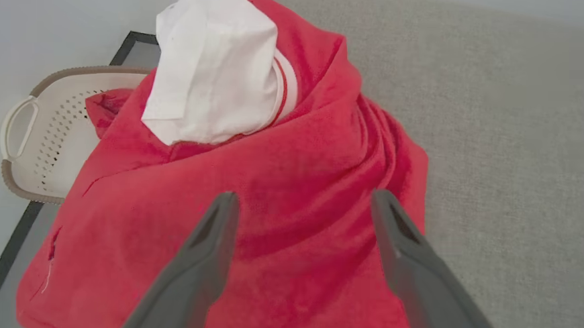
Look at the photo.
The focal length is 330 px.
<question>Where along the depth axis is the white sleeve at (215, 68), counting from the camera?
1. 213 millimetres
2. 113 millimetres</question>
<answer>1. 213 millimetres</answer>
<question>Does the gap between the lens and the white perforated basket at (56, 141) exceed 260 millimetres?
1. No
2. Yes</question>
<answer>2. Yes</answer>
<question>How far away does the T-shirt at (285, 235) sit from the point where this was shot?
1. 94 millimetres
2. 203 millimetres</question>
<answer>2. 203 millimetres</answer>
<question>Where along the depth axis is the point at (284, 157), counting from the camera?
1. 68 millimetres
2. 200 millimetres
3. 116 millimetres
4. 39 millimetres</question>
<answer>2. 200 millimetres</answer>
<question>What's the spatial distance between the point at (284, 157) and the white sleeve at (215, 68)?
1. 75 millimetres
2. 44 millimetres</question>
<answer>1. 75 millimetres</answer>
<question>How far is the white perforated basket at (56, 141) away from the T-shirt at (285, 235)?
1. 623 millimetres
2. 939 millimetres</question>
<answer>1. 623 millimetres</answer>
<question>How far into the scene is the point at (219, 143), counting from the camera?
1. 490 millimetres
2. 712 millimetres
3. 337 millimetres
4. 232 millimetres</question>
<answer>4. 232 millimetres</answer>
<question>How far do you reckon the point at (219, 143) is from the point at (166, 114)?
1. 61 millimetres
2. 26 millimetres
3. 94 millimetres
4. 40 millimetres</question>
<answer>4. 40 millimetres</answer>
